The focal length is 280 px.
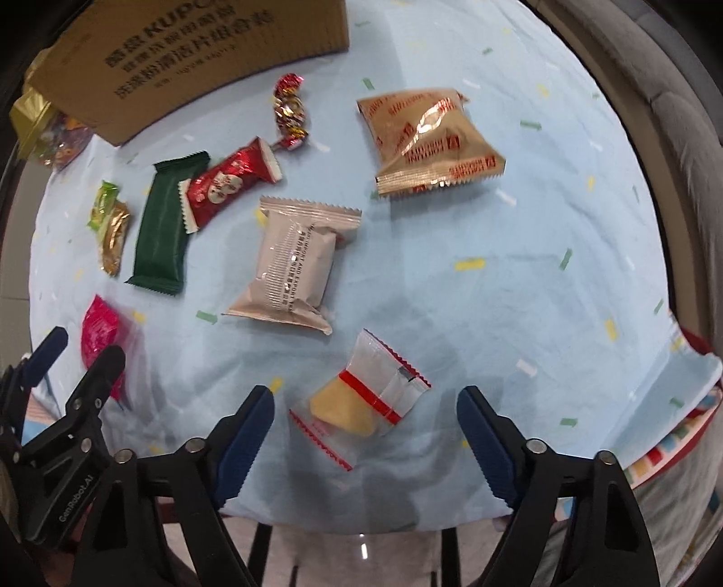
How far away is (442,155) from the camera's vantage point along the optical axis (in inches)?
4.20

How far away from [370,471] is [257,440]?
0.220 feet

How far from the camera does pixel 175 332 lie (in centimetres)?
14.0

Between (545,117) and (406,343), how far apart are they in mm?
188

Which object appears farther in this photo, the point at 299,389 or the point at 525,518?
the point at 299,389

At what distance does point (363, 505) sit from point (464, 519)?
0.062 metres

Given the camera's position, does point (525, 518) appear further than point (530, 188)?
No

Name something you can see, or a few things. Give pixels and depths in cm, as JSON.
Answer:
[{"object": "yellow snack", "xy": [358, 402], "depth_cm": 12.4}, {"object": "beige packet", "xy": [294, 267], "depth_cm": 11.2}, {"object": "orange-brown bag", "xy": [429, 140], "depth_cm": 10.2}, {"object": "red foil candy", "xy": [289, 108], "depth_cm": 12.5}]

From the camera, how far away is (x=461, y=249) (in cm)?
13.2

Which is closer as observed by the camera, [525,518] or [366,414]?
[525,518]

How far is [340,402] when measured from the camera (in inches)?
4.90

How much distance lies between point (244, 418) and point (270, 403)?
25mm

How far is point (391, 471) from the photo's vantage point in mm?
129

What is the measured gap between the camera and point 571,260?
0.127m

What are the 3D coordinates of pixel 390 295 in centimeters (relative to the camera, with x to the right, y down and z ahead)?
(1.2, -0.7, 13.3)

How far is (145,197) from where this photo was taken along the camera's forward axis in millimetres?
147

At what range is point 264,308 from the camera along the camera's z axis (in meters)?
0.114

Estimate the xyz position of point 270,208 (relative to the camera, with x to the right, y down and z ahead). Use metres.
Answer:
(-0.045, -0.048, 0.119)
